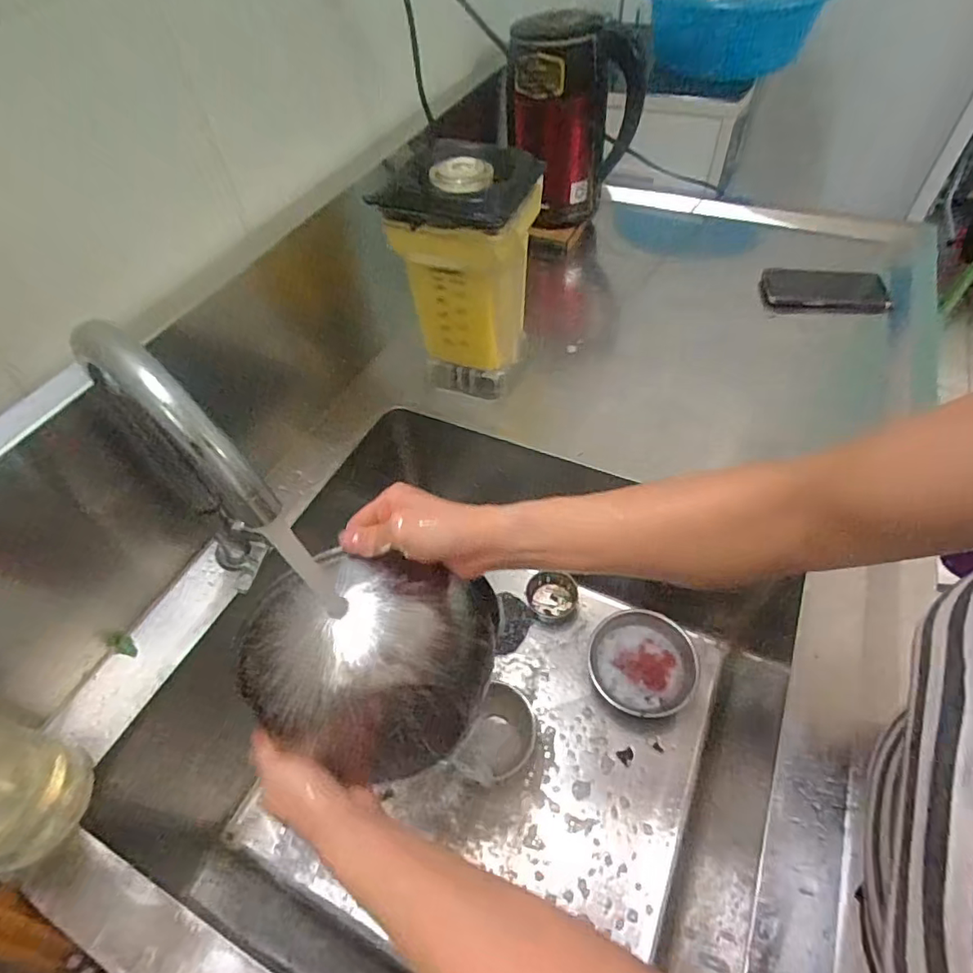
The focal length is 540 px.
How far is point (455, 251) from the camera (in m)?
0.55
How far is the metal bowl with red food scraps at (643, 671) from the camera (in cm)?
72.5
